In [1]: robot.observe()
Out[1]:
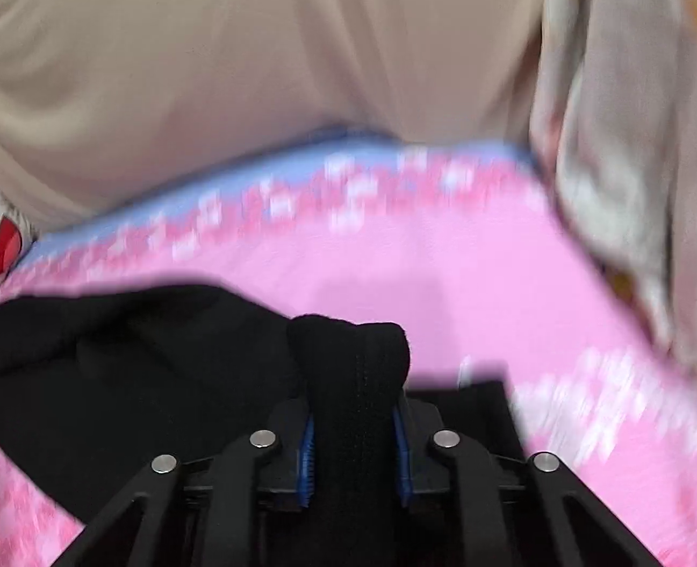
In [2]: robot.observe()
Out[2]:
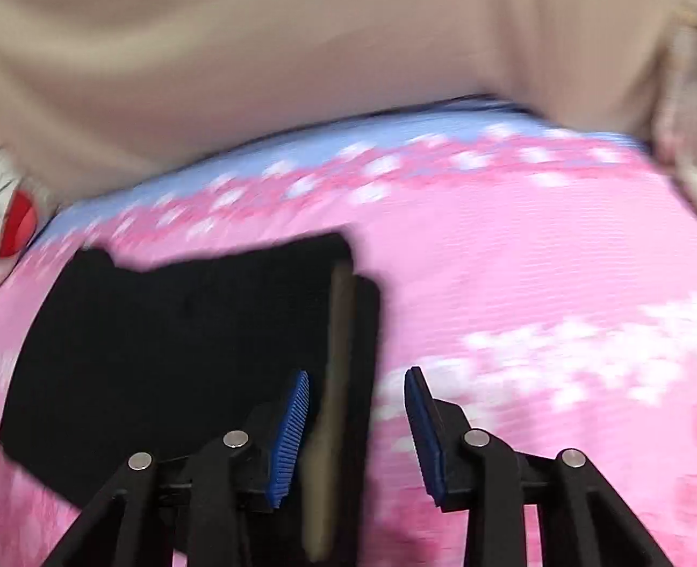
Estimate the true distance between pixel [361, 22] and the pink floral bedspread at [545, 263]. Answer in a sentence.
The pink floral bedspread at [545, 263] lies at a distance from pixel [361, 22] of about 30.9 centimetres.

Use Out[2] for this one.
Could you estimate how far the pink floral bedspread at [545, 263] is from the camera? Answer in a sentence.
The camera sees the pink floral bedspread at [545, 263] at a depth of 21.5 centimetres.

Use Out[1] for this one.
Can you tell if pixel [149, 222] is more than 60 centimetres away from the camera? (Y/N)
N

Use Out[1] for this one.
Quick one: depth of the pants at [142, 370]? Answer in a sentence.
The photo places the pants at [142, 370] at a depth of 19.6 centimetres.

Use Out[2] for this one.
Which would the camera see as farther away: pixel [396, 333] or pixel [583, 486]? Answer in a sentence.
Between pixel [396, 333] and pixel [583, 486], the greater distance from the camera belongs to pixel [396, 333].

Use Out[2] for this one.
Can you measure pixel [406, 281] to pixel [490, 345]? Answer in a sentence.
Measured in 3D, the distance from pixel [406, 281] to pixel [490, 345] is 7.8 centimetres.

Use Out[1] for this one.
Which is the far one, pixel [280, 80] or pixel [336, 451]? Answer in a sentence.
In terms of distance to the camera, between pixel [280, 80] and pixel [336, 451] the larger belongs to pixel [280, 80].

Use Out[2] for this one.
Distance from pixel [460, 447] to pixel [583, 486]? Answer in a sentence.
The distance separating pixel [583, 486] and pixel [460, 447] is roughly 3.3 centimetres.

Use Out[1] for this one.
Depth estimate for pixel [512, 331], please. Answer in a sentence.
Pixel [512, 331] lies at roughly 18.2 centimetres from the camera.

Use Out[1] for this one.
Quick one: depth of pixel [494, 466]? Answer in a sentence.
The photo places pixel [494, 466] at a depth of 6.5 centimetres.

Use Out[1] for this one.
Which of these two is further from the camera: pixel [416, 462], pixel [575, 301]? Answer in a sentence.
Checking pixel [416, 462] against pixel [575, 301], the farther from the camera turns out to be pixel [575, 301].

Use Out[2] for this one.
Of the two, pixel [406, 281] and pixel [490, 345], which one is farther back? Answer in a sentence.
Of pixel [406, 281] and pixel [490, 345], the one sitting further away is pixel [406, 281].

